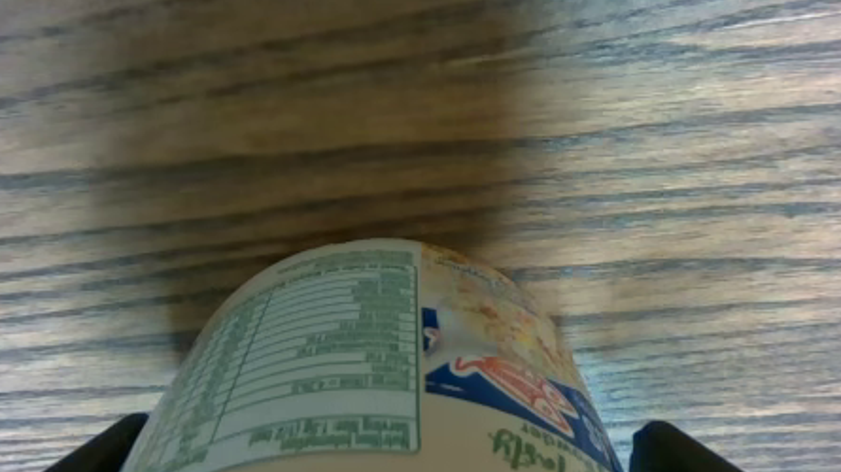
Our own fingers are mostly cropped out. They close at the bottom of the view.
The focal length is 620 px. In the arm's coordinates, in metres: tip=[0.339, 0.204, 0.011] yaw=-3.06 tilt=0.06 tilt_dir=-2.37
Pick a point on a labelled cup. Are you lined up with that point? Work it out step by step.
Labelled cup: at (367, 363)
Going straight down, the gripper lands at: (411, 384)
Error right in the picture ≈ -0.006 m
Error up in the picture ≈ 0.028 m
Picture right, in the arm's axes = (cos(yaw), sin(yaw)) = (cos(-3.06), sin(-3.06)) = (-0.997, -0.082)
Picture up, in the arm's axes = (-sin(yaw), cos(yaw)) = (0.082, -0.997)
Move = error right × picture right + error up × picture up = -0.006 × (-0.997, -0.082) + 0.028 × (0.082, -0.997) = (0.008, -0.027) m
Goal = tip + move = (0.339, 0.204) + (0.008, -0.027) = (0.347, 0.177) m
Distance to move = √(0.008² + (-0.027)²) = 0.028 m
Lined up (within 0.02 m)? 0.028 ≥ 0.02, so no
